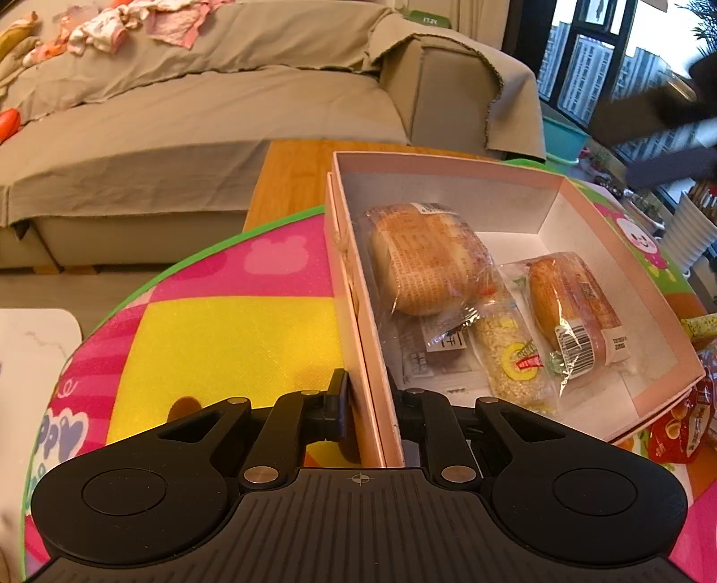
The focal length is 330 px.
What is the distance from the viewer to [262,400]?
0.16 meters

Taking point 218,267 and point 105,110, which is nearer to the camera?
point 218,267

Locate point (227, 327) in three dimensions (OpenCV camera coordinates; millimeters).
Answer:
(-79, 18, 190)

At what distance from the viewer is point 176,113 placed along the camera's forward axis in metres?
0.63

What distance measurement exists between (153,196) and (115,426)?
694 millimetres

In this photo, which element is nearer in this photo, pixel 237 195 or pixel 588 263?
pixel 588 263

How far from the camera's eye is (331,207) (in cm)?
19.4

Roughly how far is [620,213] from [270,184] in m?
0.45

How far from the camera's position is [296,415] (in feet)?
0.27

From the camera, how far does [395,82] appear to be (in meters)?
0.69

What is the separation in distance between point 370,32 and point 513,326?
3.835 feet

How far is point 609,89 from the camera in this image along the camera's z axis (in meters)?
1.85

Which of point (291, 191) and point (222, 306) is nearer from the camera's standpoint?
point (222, 306)

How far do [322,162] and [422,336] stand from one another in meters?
0.25

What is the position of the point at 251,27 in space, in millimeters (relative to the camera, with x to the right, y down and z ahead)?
(-377, -945, 842)

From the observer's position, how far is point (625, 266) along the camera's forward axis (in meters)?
0.17

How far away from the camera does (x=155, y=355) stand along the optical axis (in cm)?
17.3

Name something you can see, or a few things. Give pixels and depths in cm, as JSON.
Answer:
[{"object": "play mat", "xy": [224, 332], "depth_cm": 18.7}, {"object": "covered sofa", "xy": [201, 112], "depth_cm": 63.1}, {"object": "box", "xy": [358, 323], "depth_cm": 12.9}, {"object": "bread packet", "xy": [425, 260], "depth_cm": 16.8}]
